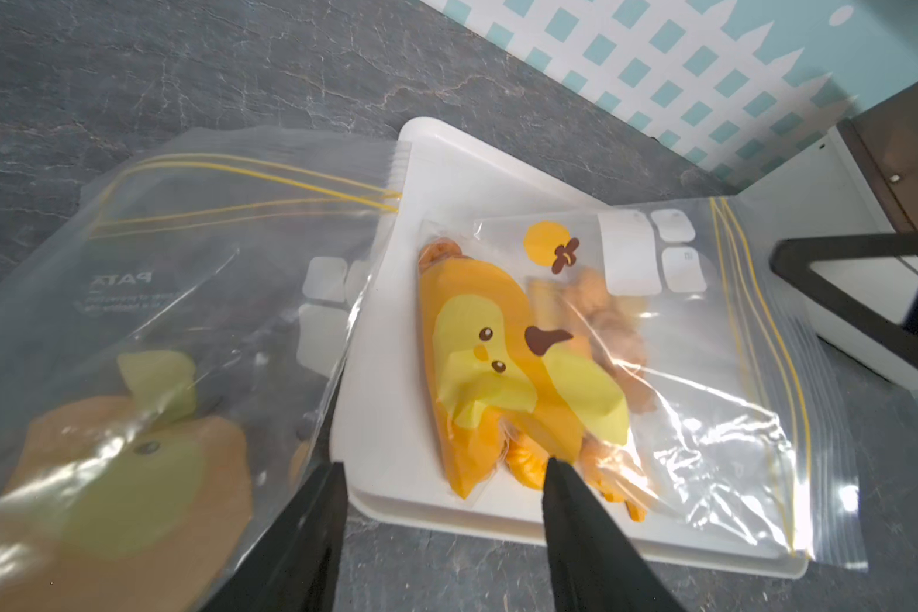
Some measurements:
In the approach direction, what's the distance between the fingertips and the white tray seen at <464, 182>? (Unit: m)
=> About 0.256 meters
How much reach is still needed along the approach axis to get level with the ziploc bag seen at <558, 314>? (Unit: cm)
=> About 11.0 centimeters
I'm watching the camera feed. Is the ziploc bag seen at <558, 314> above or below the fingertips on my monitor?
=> Above
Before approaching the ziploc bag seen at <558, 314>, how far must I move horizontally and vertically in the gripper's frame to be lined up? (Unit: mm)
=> Right by 62 millimeters, down by 27 millimeters
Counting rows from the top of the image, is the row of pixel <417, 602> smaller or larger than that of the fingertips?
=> Larger
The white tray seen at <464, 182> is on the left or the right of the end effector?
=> Right
